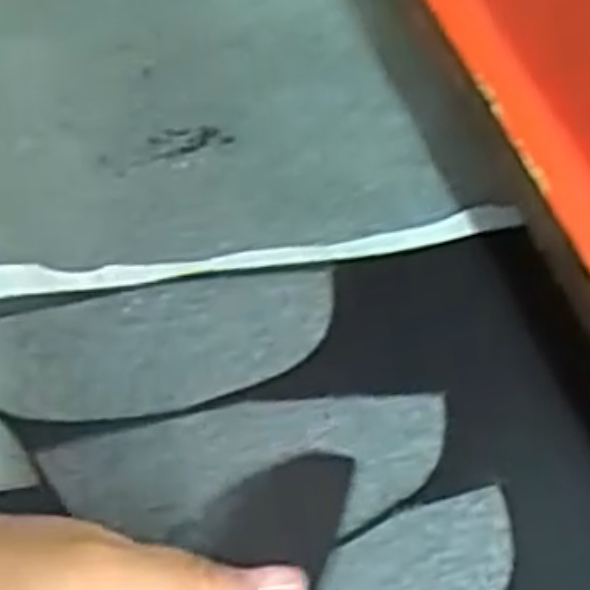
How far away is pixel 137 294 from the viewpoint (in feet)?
1.679

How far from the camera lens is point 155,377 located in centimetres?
49.1

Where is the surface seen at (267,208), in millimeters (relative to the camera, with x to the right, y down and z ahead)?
(-14, -42, 561)

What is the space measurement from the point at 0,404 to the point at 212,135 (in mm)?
188

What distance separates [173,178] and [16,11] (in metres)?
0.135

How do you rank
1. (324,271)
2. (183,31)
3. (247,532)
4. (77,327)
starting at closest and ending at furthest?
(247,532) → (77,327) → (324,271) → (183,31)

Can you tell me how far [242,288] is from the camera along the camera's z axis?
0.534 metres

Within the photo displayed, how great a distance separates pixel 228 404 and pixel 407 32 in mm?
247

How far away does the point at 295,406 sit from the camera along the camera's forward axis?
50.7 centimetres

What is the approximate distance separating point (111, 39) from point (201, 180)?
9.9cm

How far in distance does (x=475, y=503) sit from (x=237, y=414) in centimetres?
10.8

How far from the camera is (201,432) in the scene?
48.7 cm

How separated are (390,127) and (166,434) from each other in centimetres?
23.9

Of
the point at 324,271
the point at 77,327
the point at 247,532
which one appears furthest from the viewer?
the point at 324,271

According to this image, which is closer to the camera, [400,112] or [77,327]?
[77,327]

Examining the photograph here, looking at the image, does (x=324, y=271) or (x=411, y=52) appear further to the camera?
(x=411, y=52)

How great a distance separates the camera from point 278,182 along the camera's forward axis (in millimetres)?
580

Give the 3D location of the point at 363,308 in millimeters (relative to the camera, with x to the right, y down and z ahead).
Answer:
(34, 6, 577)

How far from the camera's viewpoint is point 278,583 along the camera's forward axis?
31.5 centimetres

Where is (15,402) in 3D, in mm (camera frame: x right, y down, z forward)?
(-115, 44, 466)

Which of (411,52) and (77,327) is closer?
(77,327)

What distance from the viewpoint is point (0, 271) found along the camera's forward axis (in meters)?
0.478

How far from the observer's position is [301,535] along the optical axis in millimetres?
363
